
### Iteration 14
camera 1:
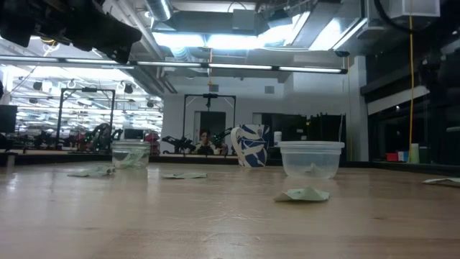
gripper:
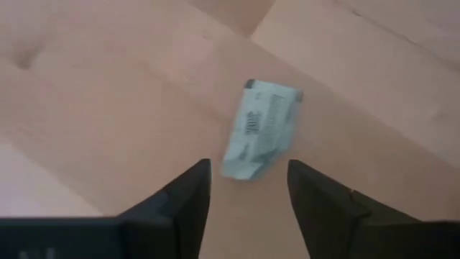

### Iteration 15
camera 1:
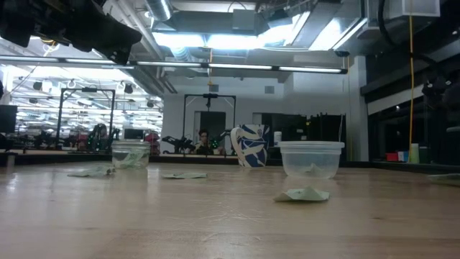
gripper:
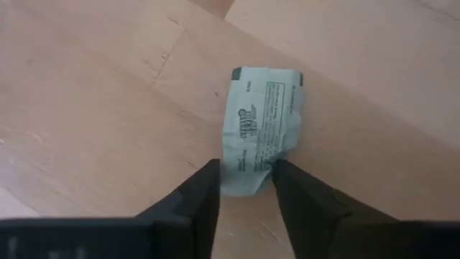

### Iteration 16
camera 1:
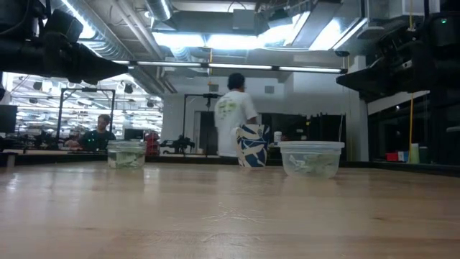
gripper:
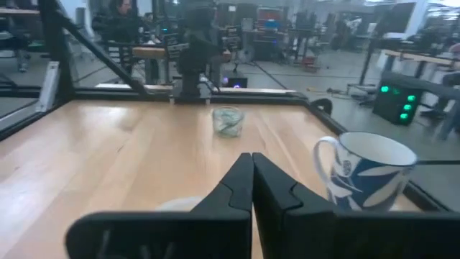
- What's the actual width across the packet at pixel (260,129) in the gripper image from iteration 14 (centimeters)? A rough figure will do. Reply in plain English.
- 4 centimeters
